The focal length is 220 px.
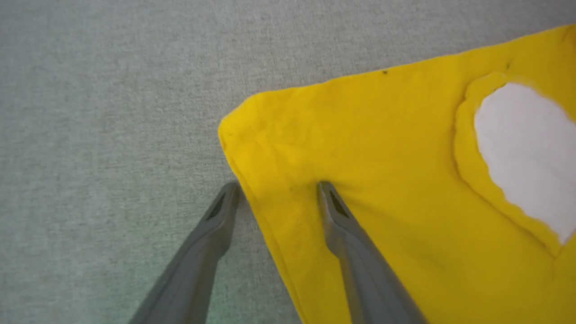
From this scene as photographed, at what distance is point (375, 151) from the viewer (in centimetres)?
10.8

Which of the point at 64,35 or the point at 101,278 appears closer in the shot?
the point at 101,278

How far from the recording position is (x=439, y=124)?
11.3cm

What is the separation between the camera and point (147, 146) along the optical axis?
0.104 m

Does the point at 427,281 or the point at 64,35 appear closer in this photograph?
the point at 427,281

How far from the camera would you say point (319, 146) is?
0.105 m

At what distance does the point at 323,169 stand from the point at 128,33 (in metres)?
0.132

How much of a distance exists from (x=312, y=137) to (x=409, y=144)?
0.050 meters

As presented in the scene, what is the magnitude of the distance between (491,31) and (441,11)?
34 mm

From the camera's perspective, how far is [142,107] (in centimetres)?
10.9

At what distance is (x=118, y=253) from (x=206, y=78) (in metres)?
0.090

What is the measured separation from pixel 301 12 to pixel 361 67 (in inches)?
1.96

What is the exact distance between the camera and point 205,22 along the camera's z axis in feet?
0.412

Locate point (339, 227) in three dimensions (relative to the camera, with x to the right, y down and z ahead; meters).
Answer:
(0.018, 0.024, 0.077)

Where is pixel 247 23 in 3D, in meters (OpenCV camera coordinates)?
(-0.022, -0.077, 0.126)

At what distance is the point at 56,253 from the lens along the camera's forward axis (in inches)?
3.60

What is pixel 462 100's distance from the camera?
4.54 inches

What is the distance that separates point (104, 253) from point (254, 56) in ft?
0.381

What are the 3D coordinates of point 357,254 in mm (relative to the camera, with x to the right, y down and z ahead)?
(21, 30, 67)

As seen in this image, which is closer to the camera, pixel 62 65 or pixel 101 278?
pixel 101 278

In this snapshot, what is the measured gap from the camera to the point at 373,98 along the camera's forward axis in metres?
0.112
